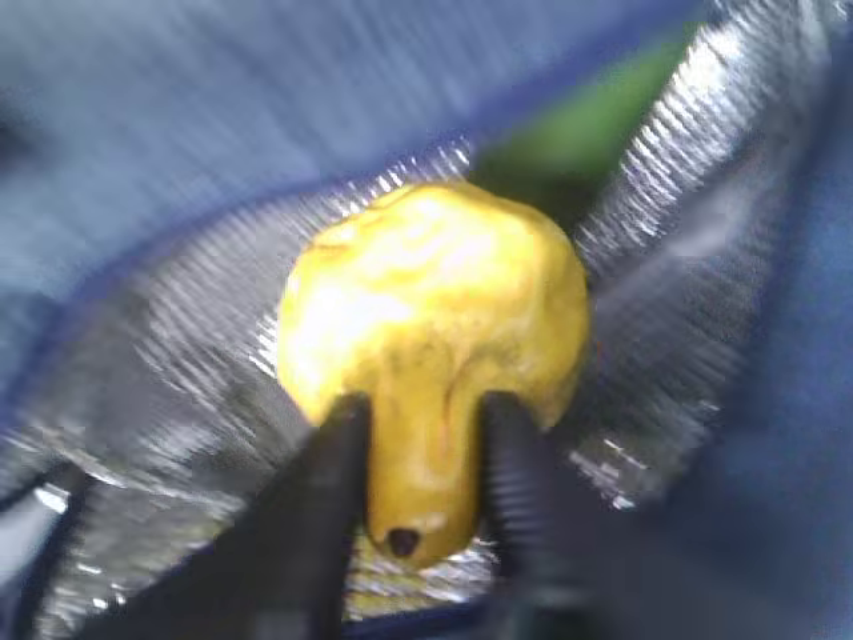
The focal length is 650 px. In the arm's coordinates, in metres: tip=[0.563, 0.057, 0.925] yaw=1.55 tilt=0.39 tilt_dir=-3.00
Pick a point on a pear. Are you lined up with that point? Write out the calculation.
Pear: at (433, 322)
Spot straight below the gripper: (423, 433)
Gap right in the image ≈ 0.002 m
Gap up in the image ≈ 0.021 m
Image right, in the arm's axes = (cos(yaw), sin(yaw)) = (cos(1.55), sin(1.55)) = (0.021, 1.000)
Image up, in the arm's axes = (-sin(yaw), cos(yaw)) = (-1.000, 0.021)
Move = gap right * image right + gap up * image up = 0.002 * (0.021, 1.000) + 0.021 * (-1.000, 0.021) = (-0.021, 0.002) m
Target = tip + move = (0.563, 0.057) + (-0.021, 0.002) = (0.542, 0.059) m
Length of the move = sqrt((-0.021)^2 + 0.002^2) = 0.021 m
Lined up (within 0.02 m)? 0.021 >= 0.02, so no
